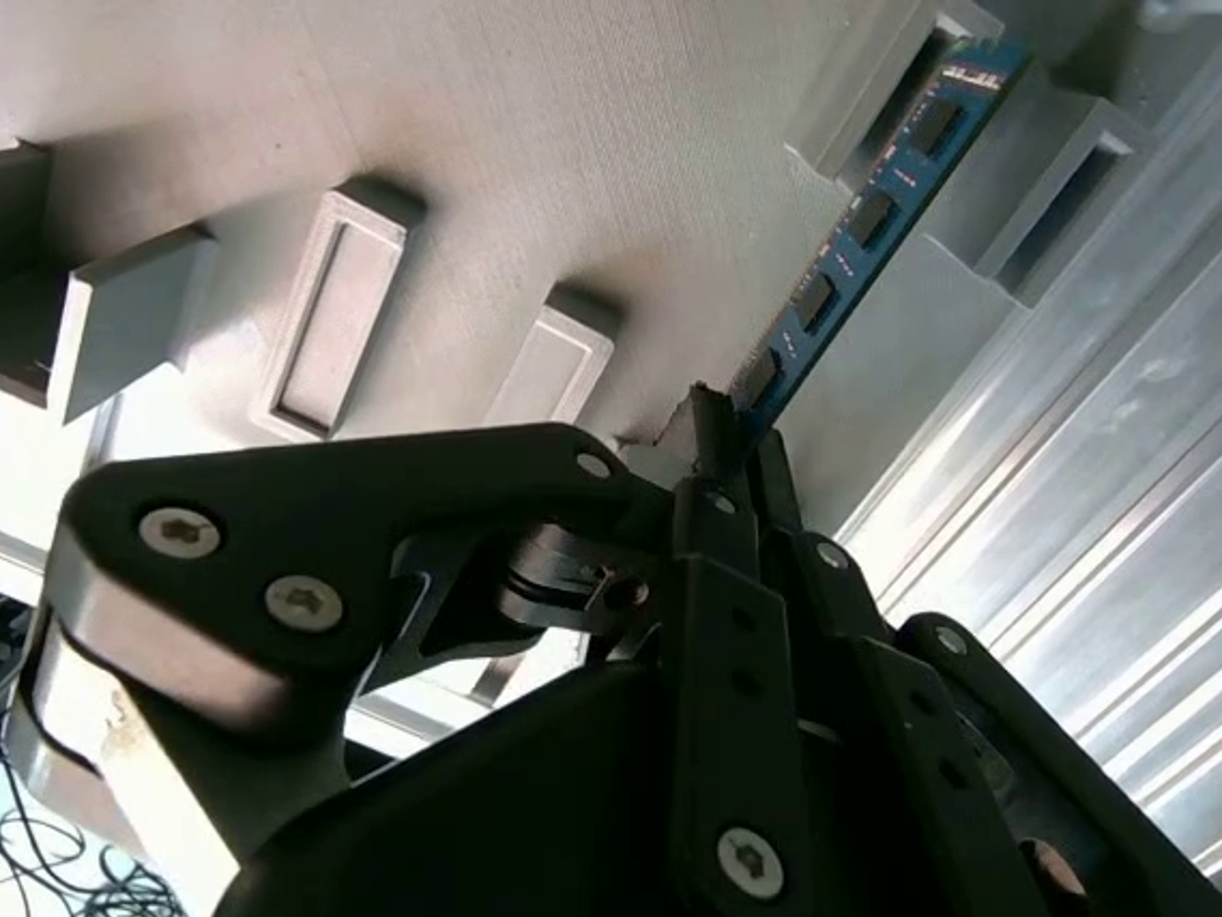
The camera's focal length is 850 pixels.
The longest side of the grey plastic holder plate @ (355, 245) is approximately 59 millimetres.
The estimated depth of the grey plastic holder plate @ (355, 245) from the camera is 172 millimetres.
